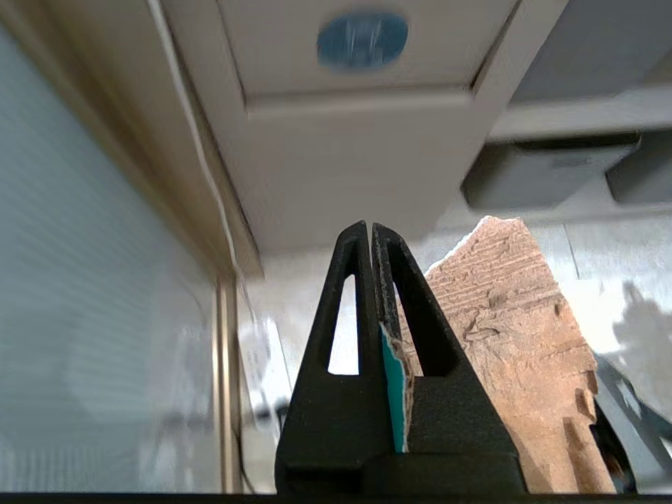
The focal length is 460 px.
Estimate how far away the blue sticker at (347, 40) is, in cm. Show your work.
Real size ≈ 10.0 cm
Edge pixels: (317, 40), (405, 40)
Apparent size = 405 − 317 = 88 px
Distance from the camera = focal length × real size ÷ apparent size = 460 × 10.0 ÷ 88 = 52.3 cm
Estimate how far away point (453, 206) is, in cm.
113.5
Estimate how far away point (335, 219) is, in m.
0.95
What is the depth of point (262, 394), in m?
1.00
